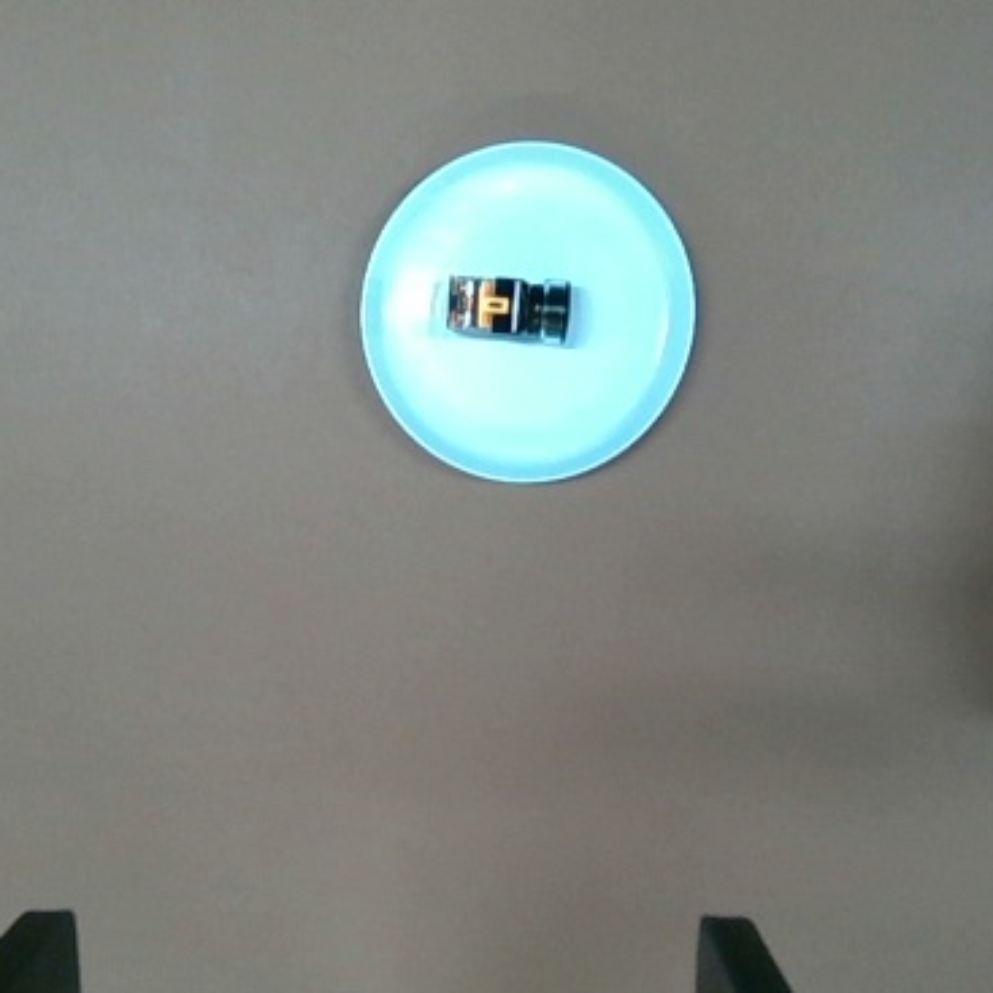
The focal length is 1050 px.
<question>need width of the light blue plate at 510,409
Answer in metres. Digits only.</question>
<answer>0.186</answer>
